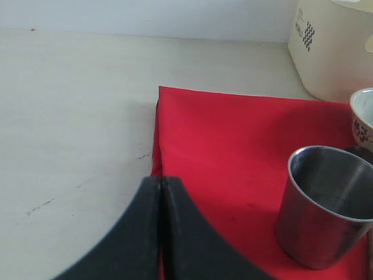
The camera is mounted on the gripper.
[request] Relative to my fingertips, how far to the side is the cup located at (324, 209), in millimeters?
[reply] About 113mm right, I think.
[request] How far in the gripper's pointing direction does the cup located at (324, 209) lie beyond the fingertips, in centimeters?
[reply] 9.2cm from the fingertips.
